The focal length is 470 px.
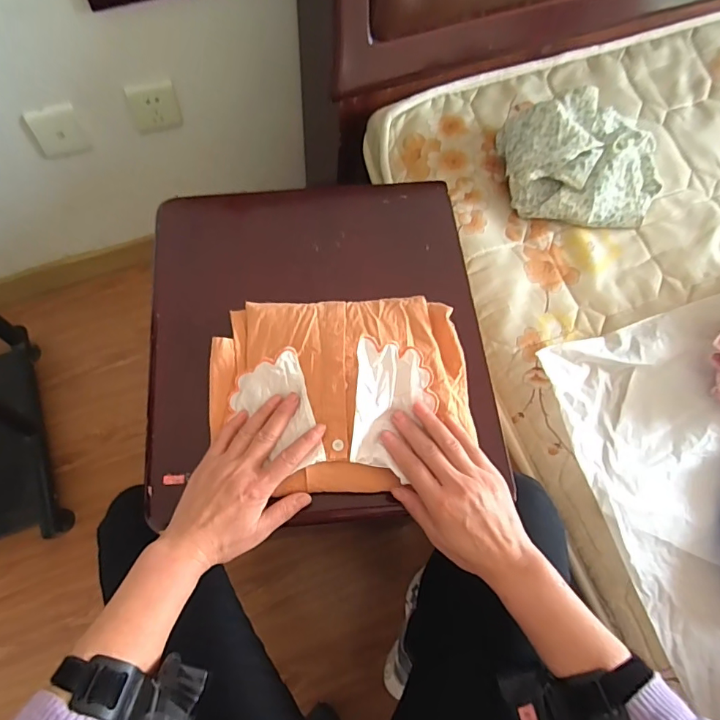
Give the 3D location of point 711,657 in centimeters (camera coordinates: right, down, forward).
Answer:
(39.3, 33.8, 52.0)

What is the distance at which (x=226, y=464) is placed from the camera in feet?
1.395

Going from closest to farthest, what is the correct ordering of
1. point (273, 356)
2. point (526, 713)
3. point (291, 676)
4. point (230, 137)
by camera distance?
point (526, 713), point (273, 356), point (291, 676), point (230, 137)

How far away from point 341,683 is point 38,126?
1.224 metres

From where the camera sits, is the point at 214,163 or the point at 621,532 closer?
the point at 621,532

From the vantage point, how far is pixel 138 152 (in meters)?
1.015

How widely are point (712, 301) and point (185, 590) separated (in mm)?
812

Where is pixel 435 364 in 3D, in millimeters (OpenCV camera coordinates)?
(72, 8, 476)

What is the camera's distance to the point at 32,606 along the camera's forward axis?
2.991 ft

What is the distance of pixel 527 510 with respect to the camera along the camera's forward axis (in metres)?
0.518

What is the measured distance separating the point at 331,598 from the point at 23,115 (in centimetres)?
110.3

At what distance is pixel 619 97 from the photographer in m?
0.900

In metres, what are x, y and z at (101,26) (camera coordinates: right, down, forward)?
(-0.429, -0.539, 0.803)

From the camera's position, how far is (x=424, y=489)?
414 mm

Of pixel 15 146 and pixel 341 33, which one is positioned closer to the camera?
pixel 341 33

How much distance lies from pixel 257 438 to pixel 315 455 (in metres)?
0.058

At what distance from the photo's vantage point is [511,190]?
0.769 m

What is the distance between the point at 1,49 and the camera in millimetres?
801

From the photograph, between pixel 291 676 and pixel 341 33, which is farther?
pixel 291 676

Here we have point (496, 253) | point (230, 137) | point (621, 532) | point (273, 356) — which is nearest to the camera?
point (273, 356)

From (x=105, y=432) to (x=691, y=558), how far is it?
1.152 m

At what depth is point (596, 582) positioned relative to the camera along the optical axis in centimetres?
56.1

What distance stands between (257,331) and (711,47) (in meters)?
1.041
